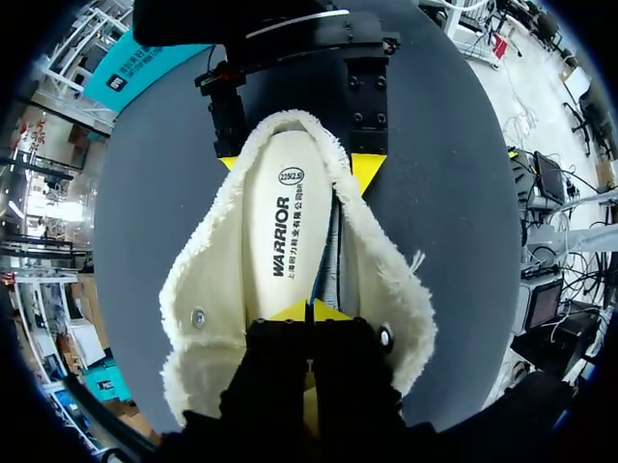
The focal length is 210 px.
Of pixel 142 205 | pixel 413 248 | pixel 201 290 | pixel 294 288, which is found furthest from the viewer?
pixel 142 205

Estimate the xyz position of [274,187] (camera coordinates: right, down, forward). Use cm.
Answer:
(-2.2, -2.3, 12.0)

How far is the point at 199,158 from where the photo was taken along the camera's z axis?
17.9cm

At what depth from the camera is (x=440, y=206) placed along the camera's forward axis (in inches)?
5.10

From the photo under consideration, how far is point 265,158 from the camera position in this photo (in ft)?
0.401

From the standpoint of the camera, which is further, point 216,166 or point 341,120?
point 216,166

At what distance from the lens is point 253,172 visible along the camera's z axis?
0.119 metres

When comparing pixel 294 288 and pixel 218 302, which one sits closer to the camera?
pixel 218 302

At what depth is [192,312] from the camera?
2.85 inches

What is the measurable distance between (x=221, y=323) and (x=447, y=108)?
0.769 ft

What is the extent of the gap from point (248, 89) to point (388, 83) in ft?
0.467

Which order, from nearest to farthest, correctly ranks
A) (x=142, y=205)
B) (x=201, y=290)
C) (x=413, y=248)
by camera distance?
1. (x=201, y=290)
2. (x=413, y=248)
3. (x=142, y=205)

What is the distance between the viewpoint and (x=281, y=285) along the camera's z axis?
4.44 inches

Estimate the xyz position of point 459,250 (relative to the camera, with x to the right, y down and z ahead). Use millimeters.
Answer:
(112, 18, 124)

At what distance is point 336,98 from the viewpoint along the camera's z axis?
153 millimetres

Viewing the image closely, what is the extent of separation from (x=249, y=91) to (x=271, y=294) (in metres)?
0.198

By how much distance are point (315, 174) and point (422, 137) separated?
0.321 ft

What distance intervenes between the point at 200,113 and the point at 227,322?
224 millimetres

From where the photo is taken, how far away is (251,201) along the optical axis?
0.119m

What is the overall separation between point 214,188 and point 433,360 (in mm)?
244

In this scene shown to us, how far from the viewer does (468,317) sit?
0.380 ft

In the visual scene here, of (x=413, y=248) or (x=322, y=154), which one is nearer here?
(x=322, y=154)

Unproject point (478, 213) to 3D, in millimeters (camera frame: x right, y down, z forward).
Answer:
(133, -10, 121)
